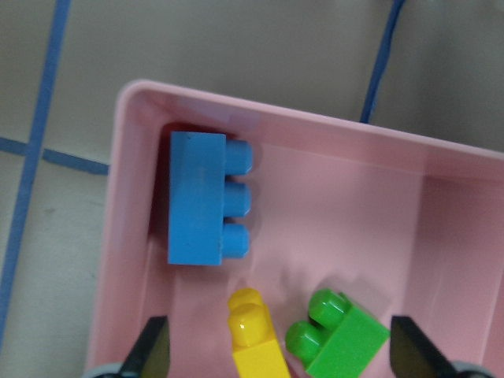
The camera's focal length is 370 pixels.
To center the gripper on the yellow block near <257, 356>, go left or right?
(A) right
(B) left

B

is it lined up with the blue block near <203, 157> within 2in or not
(A) Yes
(B) No

B

What's the z-distance of the yellow block near <257, 356> from the camera?
(A) 5.9in
(B) 3.3in
(C) 10.4in

C

how far to the green block near <335, 346> from gripper tips in each direction
(A) 2.2in left / 3.7in up / 5.7in forward
(B) 2.2in right / 3.7in down / 5.7in forward
(C) 2.2in right / 3.7in up / 5.7in forward
(D) 2.2in left / 3.7in down / 5.7in forward

B

Question for the scene: gripper goes 11in ahead in its facing direction — is the blue block near <203, 157> still beyond it?
(A) Yes
(B) No

B

in gripper-cam coordinates, is the yellow block near <257, 356> an up move or a down move?
(A) down
(B) up

A

